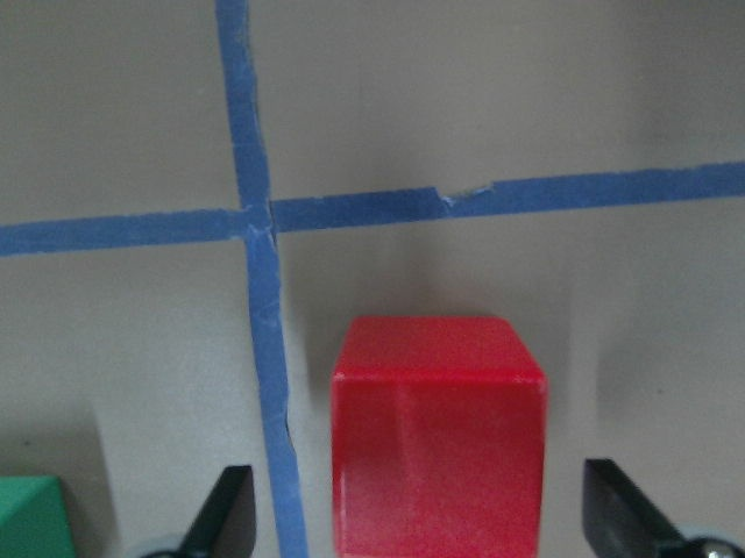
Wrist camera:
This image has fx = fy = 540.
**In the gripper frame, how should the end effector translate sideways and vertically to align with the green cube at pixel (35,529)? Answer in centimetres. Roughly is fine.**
left 12, down 2

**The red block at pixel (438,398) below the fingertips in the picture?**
no

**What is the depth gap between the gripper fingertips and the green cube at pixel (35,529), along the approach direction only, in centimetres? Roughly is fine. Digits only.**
1

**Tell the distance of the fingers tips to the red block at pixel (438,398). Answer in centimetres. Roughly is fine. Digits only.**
5

